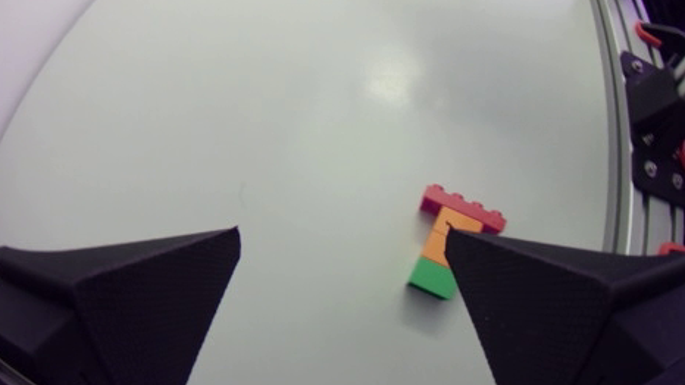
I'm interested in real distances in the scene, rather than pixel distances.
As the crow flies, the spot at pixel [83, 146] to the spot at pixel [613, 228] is 574 millimeters.
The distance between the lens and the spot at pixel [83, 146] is 325 millimeters.
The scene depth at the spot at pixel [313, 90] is 305 millimeters.
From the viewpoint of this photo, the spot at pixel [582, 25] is 298 millimeters away.
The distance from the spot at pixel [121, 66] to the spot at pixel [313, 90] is 292 millimeters.
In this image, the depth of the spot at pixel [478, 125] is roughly 273 millimeters.
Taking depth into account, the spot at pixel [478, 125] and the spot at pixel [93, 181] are 409 millimeters apart.
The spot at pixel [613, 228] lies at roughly 215 millimeters from the camera.
